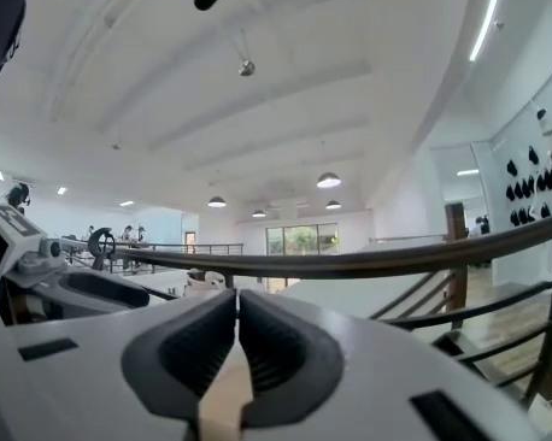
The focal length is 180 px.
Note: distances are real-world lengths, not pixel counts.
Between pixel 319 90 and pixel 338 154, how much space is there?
260.2 cm

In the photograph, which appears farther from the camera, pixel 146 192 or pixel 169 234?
pixel 169 234

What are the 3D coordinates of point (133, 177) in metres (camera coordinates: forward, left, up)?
(4.062, 4.031, 1.159)

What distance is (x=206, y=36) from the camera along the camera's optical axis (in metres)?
1.625

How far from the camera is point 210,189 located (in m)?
6.306

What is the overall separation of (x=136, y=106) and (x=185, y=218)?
4.153 m

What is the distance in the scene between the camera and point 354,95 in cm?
314.0

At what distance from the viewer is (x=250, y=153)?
15.779ft

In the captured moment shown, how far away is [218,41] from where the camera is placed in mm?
1721

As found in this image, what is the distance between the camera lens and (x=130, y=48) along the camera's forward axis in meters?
1.375

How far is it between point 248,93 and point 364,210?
229.15 inches

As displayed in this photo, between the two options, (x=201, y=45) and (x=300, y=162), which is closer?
(x=201, y=45)

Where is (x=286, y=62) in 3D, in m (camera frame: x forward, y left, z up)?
(2.319, -0.270, 2.528)

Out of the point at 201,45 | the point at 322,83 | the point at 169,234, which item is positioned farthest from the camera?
the point at 169,234

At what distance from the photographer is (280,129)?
4091 mm

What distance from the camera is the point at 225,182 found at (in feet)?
20.646

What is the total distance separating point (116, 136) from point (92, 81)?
1.875 meters

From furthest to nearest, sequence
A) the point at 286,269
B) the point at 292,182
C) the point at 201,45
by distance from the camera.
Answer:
the point at 292,182 > the point at 201,45 > the point at 286,269

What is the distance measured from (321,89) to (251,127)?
69.90 inches

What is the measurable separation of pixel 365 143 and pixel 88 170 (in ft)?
25.426

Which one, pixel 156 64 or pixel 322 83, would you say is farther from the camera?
pixel 322 83

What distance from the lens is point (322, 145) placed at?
4.763 metres

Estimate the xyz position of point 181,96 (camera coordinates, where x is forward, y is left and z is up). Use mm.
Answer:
(2663, 1739, 2359)
